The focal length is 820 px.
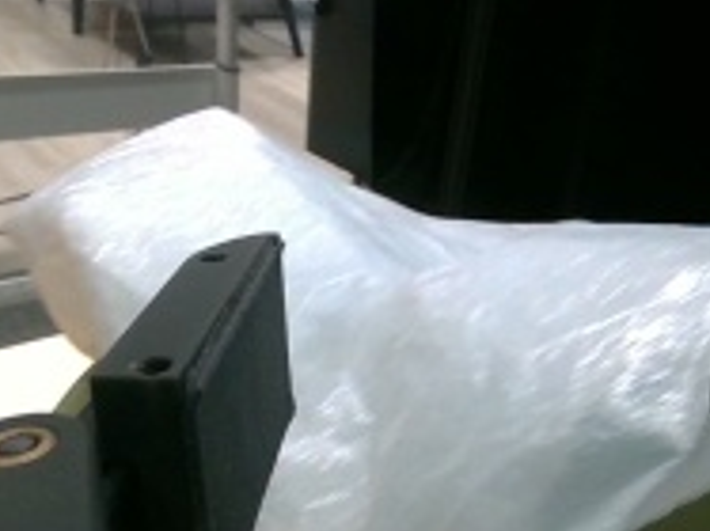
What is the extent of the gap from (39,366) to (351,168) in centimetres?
165.4

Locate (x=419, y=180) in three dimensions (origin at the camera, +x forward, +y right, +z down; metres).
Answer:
(2.034, 0.164, -0.208)

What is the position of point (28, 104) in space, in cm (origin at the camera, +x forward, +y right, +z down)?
(195.0, -71.6, -35.5)

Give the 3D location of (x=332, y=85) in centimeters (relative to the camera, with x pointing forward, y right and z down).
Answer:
(221.5, -5.2, -47.0)

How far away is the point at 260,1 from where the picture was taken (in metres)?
3.795

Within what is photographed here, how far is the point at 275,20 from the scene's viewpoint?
417.5cm

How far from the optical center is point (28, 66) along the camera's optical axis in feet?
10.928

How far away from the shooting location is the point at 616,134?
1.546 m

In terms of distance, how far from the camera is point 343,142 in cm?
220.9

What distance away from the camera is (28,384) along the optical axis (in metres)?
0.552

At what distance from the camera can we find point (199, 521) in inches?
3.19

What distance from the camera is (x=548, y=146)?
1744 millimetres

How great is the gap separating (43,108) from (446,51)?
916mm

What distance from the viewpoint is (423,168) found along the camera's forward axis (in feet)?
6.590

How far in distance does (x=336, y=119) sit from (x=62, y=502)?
7.253ft
